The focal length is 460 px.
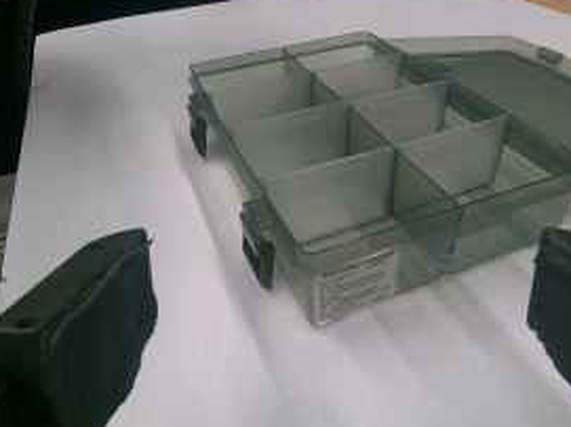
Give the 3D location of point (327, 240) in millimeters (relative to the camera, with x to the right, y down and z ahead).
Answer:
(20, 13, 217)

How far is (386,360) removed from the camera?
0.550ft

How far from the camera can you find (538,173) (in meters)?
0.209

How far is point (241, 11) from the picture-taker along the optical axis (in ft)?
1.689

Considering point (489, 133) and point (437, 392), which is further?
point (489, 133)

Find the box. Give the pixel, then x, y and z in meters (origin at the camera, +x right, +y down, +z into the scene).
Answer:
(361, 158), at (0.033, -0.024, 0.197)

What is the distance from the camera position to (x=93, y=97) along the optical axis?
1.204ft

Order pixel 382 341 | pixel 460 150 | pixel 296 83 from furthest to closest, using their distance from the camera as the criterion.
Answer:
pixel 296 83 → pixel 460 150 → pixel 382 341

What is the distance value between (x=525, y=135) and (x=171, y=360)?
0.185 meters

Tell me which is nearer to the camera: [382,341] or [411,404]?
[411,404]

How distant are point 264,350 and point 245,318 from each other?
1.7 centimetres

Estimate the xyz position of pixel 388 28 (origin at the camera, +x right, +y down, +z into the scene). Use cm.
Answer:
(10.0, -17.8, 44.0)

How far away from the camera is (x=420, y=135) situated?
0.265 m

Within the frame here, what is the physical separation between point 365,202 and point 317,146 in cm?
4.7

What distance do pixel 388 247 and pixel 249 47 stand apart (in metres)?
0.324

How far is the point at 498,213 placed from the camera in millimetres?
174

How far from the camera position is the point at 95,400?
0.227ft

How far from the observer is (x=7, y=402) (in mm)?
59
